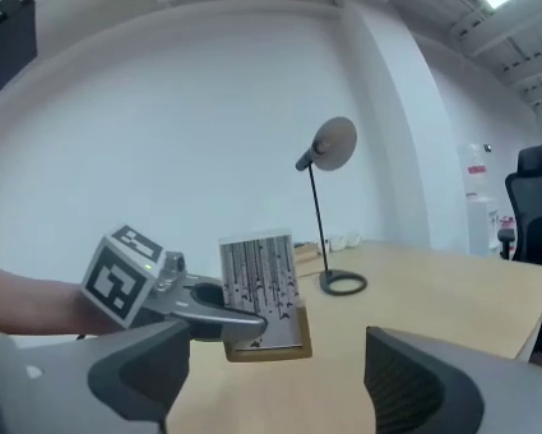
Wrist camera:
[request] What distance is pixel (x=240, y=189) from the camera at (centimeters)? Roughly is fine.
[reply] 105 centimeters
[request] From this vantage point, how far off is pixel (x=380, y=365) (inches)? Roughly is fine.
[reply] 2 inches
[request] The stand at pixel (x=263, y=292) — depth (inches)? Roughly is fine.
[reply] 6 inches
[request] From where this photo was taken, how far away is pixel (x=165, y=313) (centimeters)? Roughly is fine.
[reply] 13 centimeters
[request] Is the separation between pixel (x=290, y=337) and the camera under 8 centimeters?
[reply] no
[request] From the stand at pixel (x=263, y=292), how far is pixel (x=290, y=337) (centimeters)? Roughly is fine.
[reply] 5 centimeters
